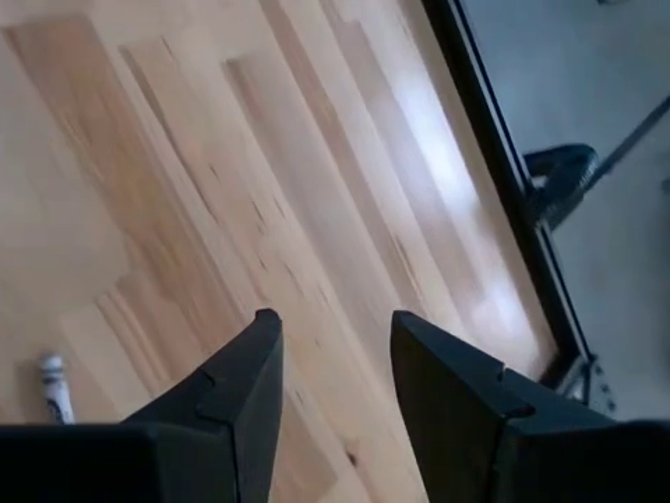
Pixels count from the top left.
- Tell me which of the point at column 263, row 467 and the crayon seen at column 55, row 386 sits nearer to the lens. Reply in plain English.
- Between the point at column 263, row 467 and the crayon seen at column 55, row 386, the one closer to the camera is the point at column 263, row 467.
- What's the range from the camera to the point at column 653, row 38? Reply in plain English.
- From where the picture was taken, the point at column 653, row 38 is about 293.5 centimeters away.
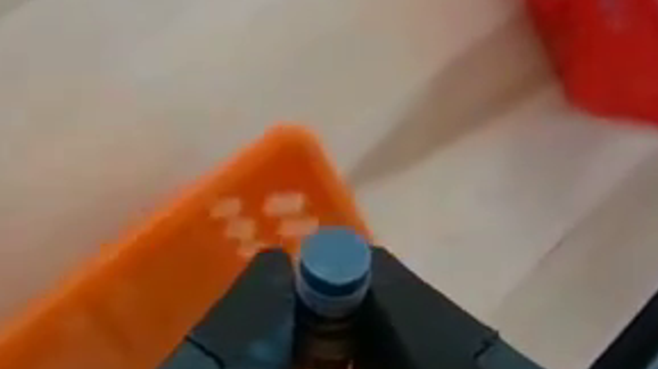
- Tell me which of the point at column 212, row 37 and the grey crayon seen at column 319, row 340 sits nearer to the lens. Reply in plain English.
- Between the point at column 212, row 37 and the grey crayon seen at column 319, row 340, the one closer to the camera is the grey crayon seen at column 319, row 340.
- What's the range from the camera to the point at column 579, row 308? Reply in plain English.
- From where the picture was taken, the point at column 579, row 308 is about 29.6 centimeters away.
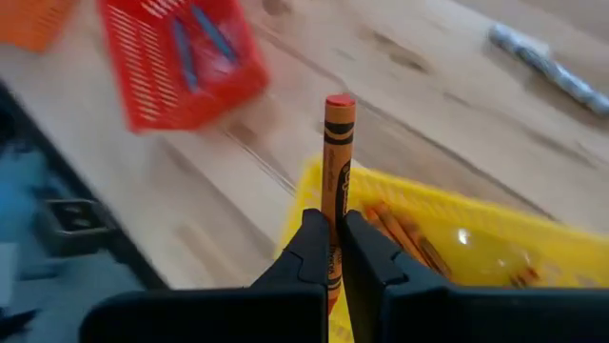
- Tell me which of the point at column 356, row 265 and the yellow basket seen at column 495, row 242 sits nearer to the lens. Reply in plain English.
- Between the point at column 356, row 265 and the yellow basket seen at column 495, row 242, the one closer to the camera is the point at column 356, row 265.
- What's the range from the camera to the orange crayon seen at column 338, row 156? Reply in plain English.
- From where the picture was taken, the orange crayon seen at column 338, row 156 is about 9.1 centimeters away.
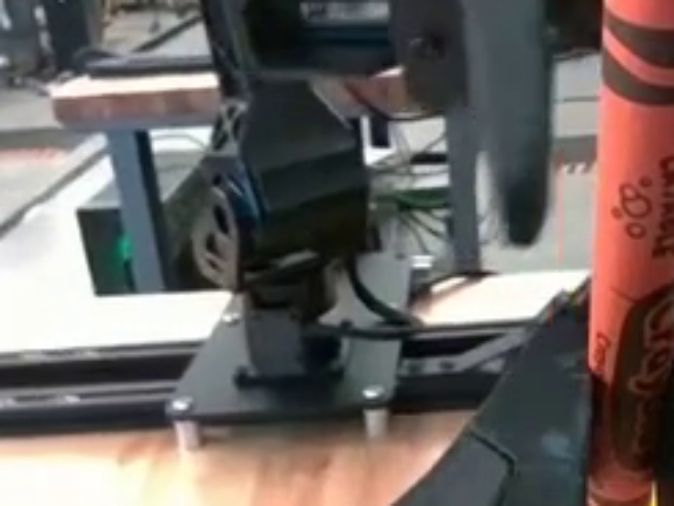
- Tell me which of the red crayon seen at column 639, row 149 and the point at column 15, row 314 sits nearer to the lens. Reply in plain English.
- Between the red crayon seen at column 639, row 149 and the point at column 15, row 314, the one closer to the camera is the red crayon seen at column 639, row 149.
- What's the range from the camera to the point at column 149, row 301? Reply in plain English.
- From where the picture was taken, the point at column 149, row 301 is about 70.9 centimeters away.
